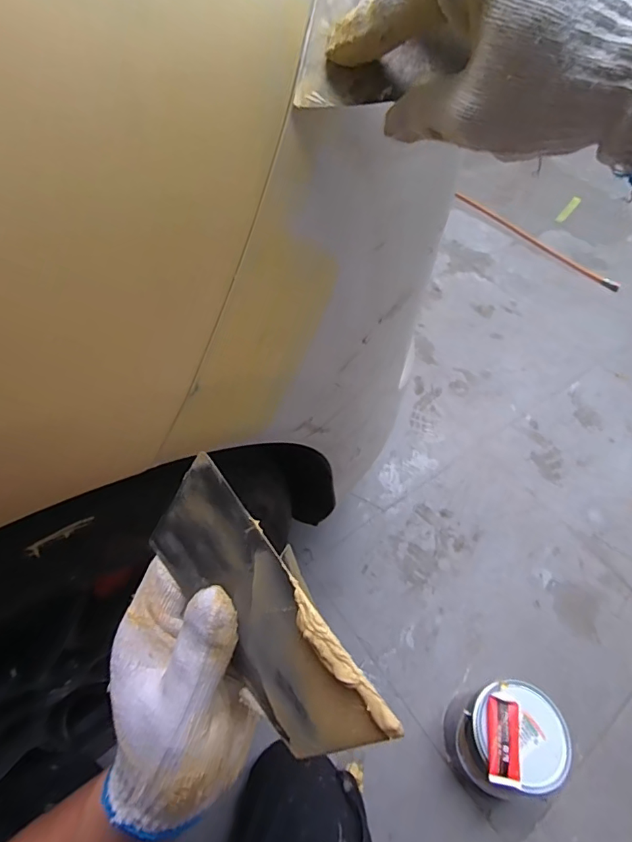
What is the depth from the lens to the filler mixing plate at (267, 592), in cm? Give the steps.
Edge pixels: (191, 464), (379, 743)
Actual span parallel to the image plane ~ 15.2 cm
Span in the image = sqrt((379 - 191)**2 + (743 - 464)**2) = 336 px
Focal length ~ 480 px
Distance from the camera = focal length * actual span / span in the image = 480 * 15.2 / 336 = 21.7 cm
